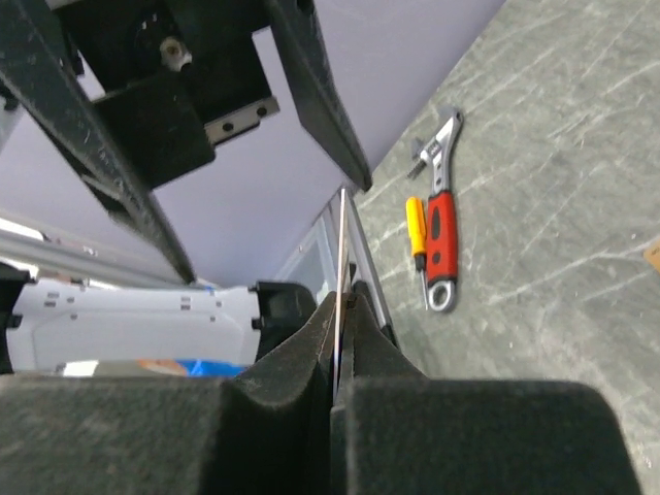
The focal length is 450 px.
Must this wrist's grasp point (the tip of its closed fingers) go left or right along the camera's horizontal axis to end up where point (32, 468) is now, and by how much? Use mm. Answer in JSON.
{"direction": "left", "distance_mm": 25}

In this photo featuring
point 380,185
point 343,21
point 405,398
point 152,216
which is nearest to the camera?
point 405,398

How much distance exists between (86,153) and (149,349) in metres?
0.28

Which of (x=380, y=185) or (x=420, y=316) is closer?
(x=420, y=316)

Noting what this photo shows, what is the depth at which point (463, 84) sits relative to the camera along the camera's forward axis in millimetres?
535

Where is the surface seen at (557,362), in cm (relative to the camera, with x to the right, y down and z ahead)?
(17.1, 8.7, 32.4)

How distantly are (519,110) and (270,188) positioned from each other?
0.39m

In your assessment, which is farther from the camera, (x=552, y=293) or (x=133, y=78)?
(x=552, y=293)

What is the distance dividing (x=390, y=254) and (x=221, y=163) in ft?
0.93

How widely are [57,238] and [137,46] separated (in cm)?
60.5

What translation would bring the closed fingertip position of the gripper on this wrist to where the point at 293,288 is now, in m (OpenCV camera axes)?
(-0.043, 0.024, 0.321)

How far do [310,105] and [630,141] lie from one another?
0.28 m

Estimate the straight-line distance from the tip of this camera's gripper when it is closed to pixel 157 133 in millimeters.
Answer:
127

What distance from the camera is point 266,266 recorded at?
0.82 meters

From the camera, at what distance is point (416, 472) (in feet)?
0.09

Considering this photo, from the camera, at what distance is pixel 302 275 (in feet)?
2.42

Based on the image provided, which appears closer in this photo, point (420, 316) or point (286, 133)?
point (420, 316)

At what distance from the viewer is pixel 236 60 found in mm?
220

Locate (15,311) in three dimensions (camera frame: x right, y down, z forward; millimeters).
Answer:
(-249, 51, 374)

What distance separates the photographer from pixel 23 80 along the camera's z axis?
0.17 metres

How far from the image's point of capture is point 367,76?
0.59m

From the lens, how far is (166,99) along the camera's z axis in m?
0.21

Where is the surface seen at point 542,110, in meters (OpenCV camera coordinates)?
(0.205, -0.131, 0.413)

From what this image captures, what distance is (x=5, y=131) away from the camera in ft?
0.93

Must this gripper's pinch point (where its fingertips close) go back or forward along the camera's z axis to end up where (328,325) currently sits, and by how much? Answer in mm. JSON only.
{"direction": "back", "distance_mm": 39}

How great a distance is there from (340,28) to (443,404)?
23.17 inches

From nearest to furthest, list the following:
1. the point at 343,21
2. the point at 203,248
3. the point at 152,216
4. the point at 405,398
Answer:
the point at 405,398 < the point at 152,216 < the point at 343,21 < the point at 203,248
